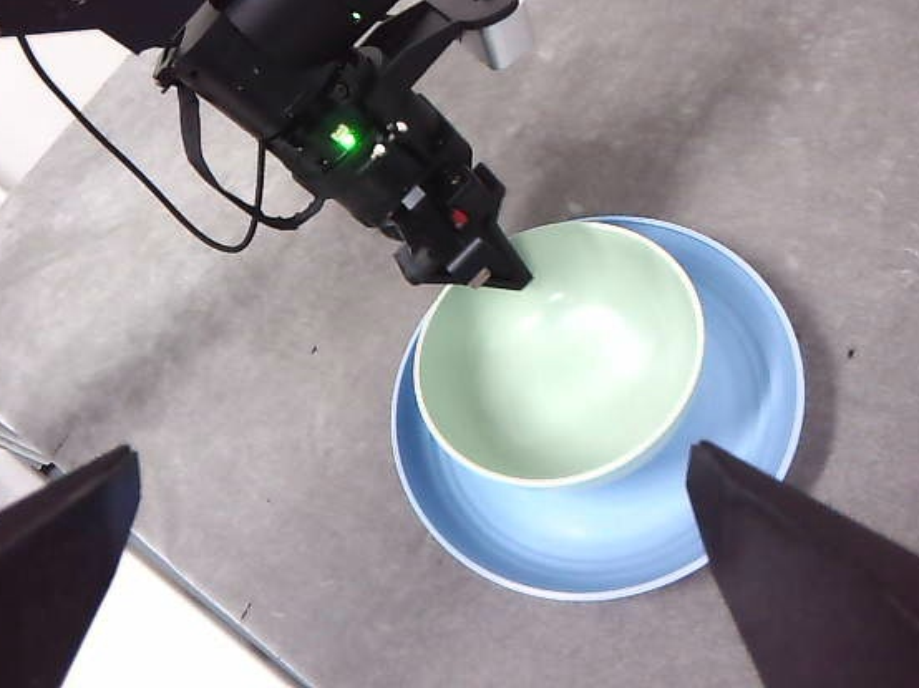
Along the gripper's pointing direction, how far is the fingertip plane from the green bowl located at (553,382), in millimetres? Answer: Approximately 239 mm
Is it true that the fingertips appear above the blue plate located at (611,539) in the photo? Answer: Yes
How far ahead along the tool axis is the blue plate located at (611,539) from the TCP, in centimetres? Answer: Approximately 16.8 cm
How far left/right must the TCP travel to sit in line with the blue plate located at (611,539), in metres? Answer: Right by 0.088 m
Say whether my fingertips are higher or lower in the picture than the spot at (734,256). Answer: Lower
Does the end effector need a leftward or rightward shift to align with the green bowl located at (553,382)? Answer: Right
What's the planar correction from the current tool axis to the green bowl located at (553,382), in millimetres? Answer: Right by 72 mm and down by 114 mm
